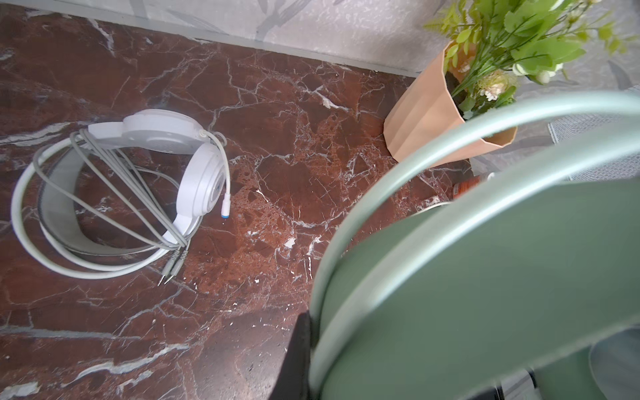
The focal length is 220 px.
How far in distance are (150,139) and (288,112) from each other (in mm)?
243

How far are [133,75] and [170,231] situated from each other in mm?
258

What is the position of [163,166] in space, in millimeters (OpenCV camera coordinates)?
(-237, -47, 343)

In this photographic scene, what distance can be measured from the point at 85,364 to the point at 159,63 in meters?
0.41

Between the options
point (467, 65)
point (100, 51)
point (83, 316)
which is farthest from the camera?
point (467, 65)

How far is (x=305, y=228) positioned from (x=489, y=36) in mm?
412

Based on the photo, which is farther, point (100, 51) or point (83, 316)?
point (100, 51)

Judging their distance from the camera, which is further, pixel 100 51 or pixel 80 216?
pixel 100 51

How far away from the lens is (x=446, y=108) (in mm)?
365

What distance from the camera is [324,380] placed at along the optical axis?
6.4 cm

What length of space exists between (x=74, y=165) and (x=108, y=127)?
0.205ft

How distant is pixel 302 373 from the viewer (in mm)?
67

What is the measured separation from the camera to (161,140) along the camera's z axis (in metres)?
0.28

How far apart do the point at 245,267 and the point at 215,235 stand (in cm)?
6.7

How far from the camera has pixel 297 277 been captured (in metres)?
0.39

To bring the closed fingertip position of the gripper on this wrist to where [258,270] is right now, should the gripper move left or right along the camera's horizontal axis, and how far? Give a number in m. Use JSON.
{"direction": "left", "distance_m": 0.097}

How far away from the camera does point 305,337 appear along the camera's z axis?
3.09 inches

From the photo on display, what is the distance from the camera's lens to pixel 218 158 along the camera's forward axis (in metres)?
0.28

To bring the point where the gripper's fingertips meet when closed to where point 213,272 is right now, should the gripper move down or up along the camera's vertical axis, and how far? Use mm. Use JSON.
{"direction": "down", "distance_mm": 52}

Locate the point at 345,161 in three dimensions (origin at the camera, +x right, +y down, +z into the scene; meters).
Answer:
(0.056, -0.075, 0.477)

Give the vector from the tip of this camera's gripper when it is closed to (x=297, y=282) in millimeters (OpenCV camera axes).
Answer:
(-36, 81, 289)

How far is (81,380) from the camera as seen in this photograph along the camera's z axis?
0.861 feet

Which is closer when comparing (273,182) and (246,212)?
(246,212)

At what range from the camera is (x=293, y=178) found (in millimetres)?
422

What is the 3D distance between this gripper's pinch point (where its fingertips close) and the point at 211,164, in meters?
0.24

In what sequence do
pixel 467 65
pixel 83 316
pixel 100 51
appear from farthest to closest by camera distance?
pixel 467 65 > pixel 100 51 > pixel 83 316

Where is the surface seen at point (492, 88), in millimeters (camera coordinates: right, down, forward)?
(314, -187, 405)
